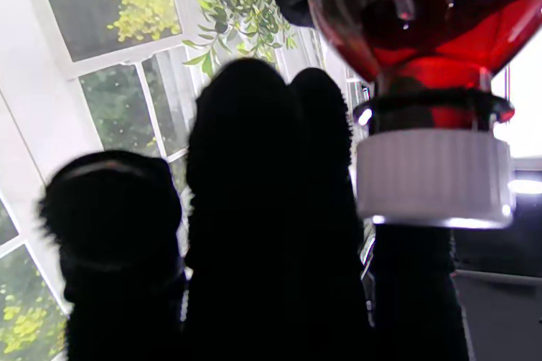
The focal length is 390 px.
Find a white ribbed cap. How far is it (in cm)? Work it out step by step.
Position in the image: (435, 174)
Endpoints: (433, 224), (438, 129)
Size in the image = √((438 − 433)² + (224 − 129)²) = 95 px
True size ≈ 1.8 cm
Distance from the camera = focal length × true size ÷ size in the image = 390 × 1.8 ÷ 95 = 7.4 cm
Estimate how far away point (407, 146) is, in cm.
7.6
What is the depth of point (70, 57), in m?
0.481
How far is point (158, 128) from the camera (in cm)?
61.9
